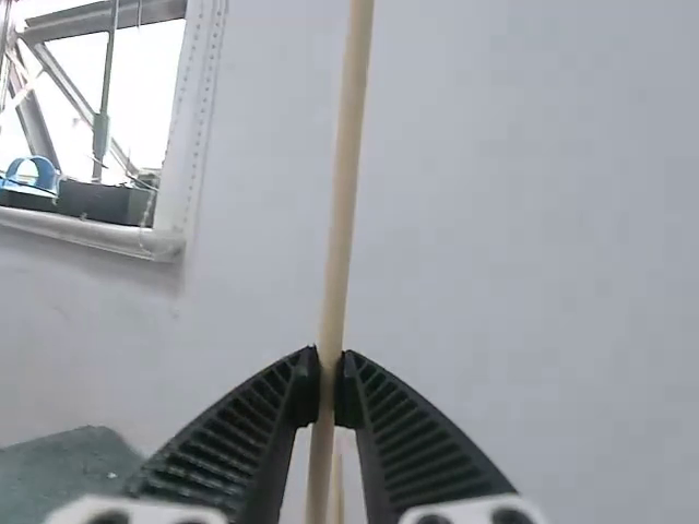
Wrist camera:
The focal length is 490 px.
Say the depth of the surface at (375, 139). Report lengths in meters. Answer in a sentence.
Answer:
The depth of the surface at (375, 139) is 0.43 m.
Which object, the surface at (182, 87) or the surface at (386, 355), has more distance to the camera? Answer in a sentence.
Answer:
Given the surface at (182, 87) and the surface at (386, 355), the farther one from the lens is the surface at (182, 87).
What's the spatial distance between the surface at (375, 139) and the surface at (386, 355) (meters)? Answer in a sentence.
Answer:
The distance from the surface at (375, 139) to the surface at (386, 355) is 0.19 m.
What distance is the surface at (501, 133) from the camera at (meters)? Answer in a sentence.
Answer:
From where the picture was taken, the surface at (501, 133) is about 0.38 m away.
